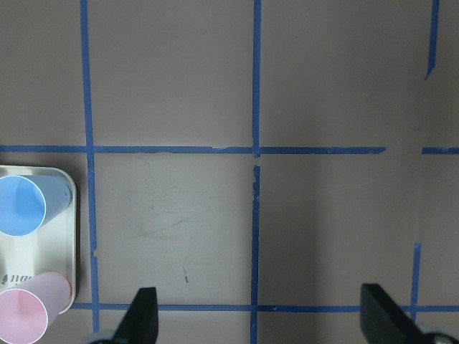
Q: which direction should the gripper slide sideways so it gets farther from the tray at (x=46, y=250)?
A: Right.
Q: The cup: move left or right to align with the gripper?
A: Right.
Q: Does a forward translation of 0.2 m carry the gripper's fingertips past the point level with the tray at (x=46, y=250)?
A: No.
